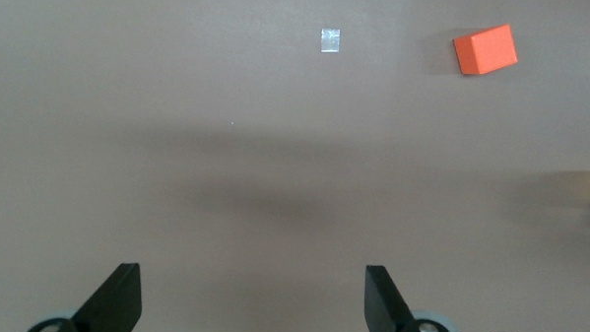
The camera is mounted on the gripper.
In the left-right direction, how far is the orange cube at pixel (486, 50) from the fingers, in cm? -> Estimate: 26.4 centimeters right.
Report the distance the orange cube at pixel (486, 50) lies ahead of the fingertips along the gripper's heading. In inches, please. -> 12.3 inches from the fingertips.
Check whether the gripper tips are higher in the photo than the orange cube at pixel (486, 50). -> No.
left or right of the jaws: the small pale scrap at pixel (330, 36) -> Right, I think.
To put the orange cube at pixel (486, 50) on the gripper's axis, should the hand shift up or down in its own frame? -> In the gripper frame, pointing straight at the orange cube at pixel (486, 50) requires the gripper to move up.
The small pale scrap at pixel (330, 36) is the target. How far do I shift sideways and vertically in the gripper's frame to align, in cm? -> It's 7.9 centimeters right and 15.4 centimeters up in the gripper's frame.
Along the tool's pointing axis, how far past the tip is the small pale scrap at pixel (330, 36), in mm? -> Close to 358 millimeters.
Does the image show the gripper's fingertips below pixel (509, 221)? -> Yes.
